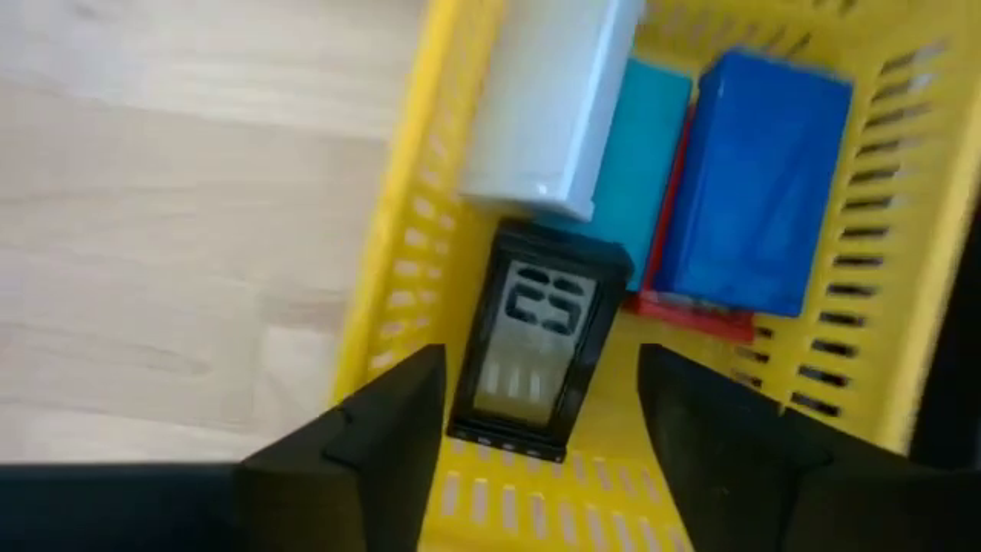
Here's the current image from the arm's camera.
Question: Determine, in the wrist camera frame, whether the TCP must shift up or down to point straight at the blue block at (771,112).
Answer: Up.

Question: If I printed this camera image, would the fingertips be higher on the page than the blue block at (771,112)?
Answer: No.

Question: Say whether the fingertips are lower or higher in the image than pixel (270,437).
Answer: Higher.

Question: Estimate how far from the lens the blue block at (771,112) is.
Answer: ~0.123 meters.

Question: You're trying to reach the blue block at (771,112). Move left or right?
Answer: Right.

